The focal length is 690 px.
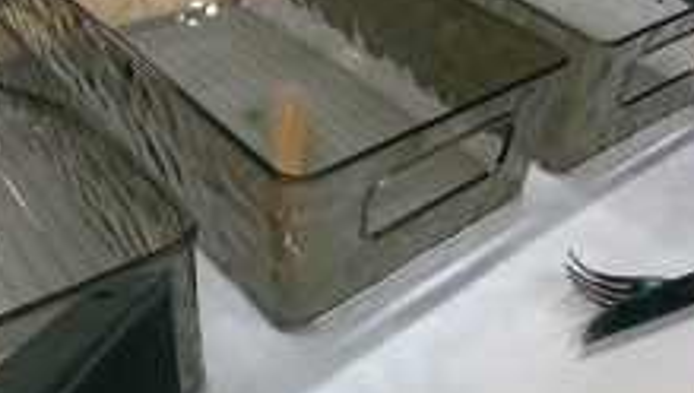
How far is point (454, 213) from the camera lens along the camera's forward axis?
30.0cm

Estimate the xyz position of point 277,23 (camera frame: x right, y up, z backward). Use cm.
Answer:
(-4.4, 11.0, -45.8)

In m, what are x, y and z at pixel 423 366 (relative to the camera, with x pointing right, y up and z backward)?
(0.030, -0.065, -0.260)

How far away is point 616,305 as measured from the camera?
0.278m

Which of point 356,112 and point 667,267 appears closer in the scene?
point 667,267

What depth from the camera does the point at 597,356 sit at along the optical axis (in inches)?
10.50

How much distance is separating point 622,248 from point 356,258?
138 millimetres

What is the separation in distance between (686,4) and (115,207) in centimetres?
35.8

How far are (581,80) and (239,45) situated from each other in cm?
20.9

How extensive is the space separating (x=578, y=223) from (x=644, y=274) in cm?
4.1

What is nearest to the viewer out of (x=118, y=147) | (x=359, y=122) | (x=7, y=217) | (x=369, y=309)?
(x=118, y=147)

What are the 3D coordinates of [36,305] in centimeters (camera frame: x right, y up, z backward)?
(-7.7, -2.7, -17.4)

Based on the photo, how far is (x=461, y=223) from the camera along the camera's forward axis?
1.016 ft

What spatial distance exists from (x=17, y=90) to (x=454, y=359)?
0.218 meters

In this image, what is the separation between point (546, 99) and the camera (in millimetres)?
299

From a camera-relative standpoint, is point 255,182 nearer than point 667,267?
Yes

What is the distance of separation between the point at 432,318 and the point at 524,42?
5.13 inches

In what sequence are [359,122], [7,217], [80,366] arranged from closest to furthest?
[80,366]
[7,217]
[359,122]

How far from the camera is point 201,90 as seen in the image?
1.282ft

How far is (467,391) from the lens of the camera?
0.251 m

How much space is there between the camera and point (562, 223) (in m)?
0.330

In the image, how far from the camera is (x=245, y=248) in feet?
0.857

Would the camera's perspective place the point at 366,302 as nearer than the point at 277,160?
Yes
